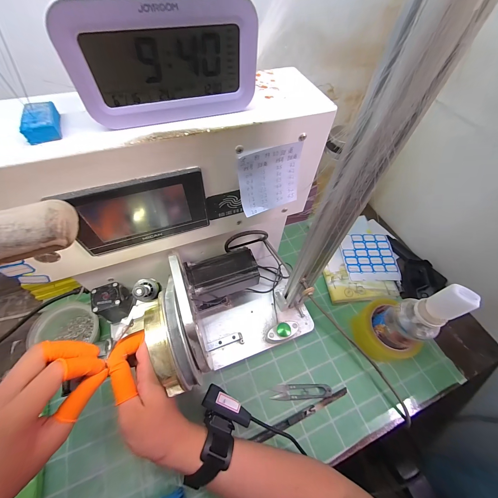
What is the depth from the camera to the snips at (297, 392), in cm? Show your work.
Opposite edges: (271, 391), (332, 391)
True size across the line of sight ≈ 10.1 cm
Size in the image = 332 − 271 = 61 px
Focal length ≈ 240 px
Depth = focal length × true size ÷ size in the image = 240 × 10.1 ÷ 61 = 39.7 cm
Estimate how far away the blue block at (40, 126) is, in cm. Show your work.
Opposite edges: (40, 102), (40, 143)
True size across the line of sight ≈ 3.3 cm
Size in the image = 143 − 102 = 41 px
Depth = focal length × true size ÷ size in the image = 240 × 3.3 ÷ 41 = 19.3 cm
